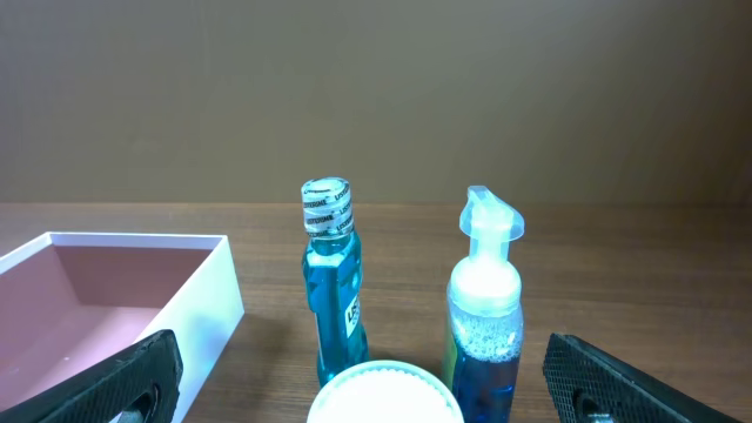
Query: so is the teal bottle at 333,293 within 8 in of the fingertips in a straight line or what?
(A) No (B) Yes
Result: B
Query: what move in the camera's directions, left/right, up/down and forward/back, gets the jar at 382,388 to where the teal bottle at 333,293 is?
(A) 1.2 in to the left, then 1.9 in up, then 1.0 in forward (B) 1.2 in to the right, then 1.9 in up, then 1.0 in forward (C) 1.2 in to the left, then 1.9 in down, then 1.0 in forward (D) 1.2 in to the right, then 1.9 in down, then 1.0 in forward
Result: A
